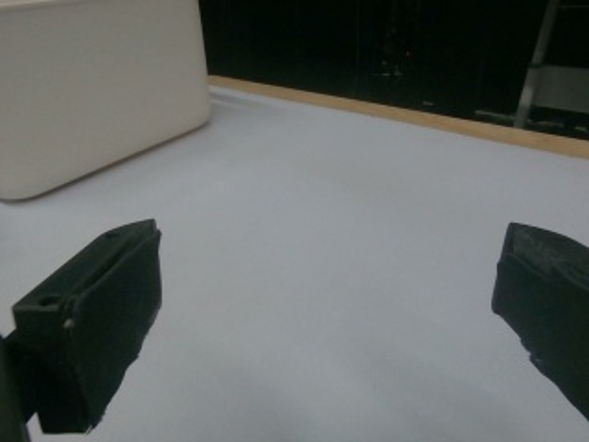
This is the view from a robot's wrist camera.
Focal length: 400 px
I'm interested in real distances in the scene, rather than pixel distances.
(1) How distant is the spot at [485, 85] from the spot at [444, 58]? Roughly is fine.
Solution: Approx. 26cm
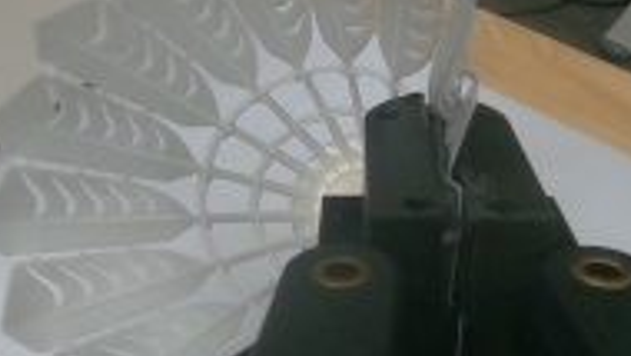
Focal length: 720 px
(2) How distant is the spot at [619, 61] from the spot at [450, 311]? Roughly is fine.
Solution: Approx. 148cm
